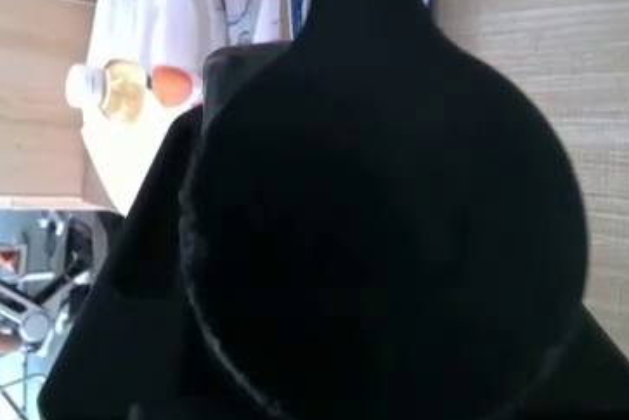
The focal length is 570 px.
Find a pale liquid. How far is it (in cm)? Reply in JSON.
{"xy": [129, 78], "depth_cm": 51.9}
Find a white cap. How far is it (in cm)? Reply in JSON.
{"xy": [85, 80], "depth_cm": 50.4}
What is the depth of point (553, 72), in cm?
35.3
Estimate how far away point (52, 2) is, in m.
0.910
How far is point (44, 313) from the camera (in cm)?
206.9
